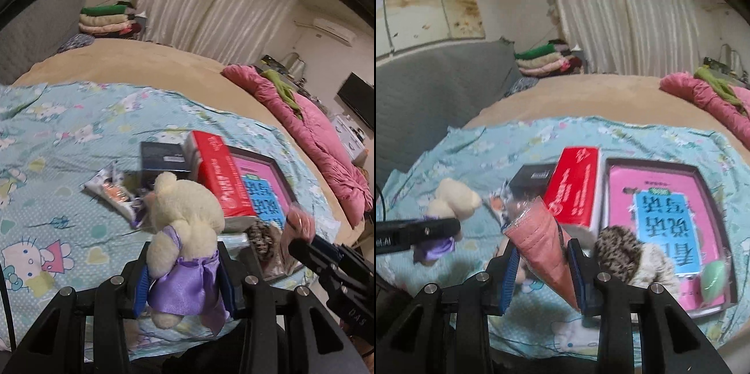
the bagged pink cloth at [546, 242] vs pixel [634, 107] nearer camera - the bagged pink cloth at [546, 242]
front-most of pixel [429, 211], pixel [416, 222] - pixel [416, 222]
Euclidean pixel [556, 128]–the bagged pink cloth at [546, 242] - 516 mm
relative depth pixel [502, 76] wrt pixel [400, 263] - 1023 mm
pixel [556, 128] depth value - 572 mm
viewer distance to pixel [638, 78] - 1265 mm
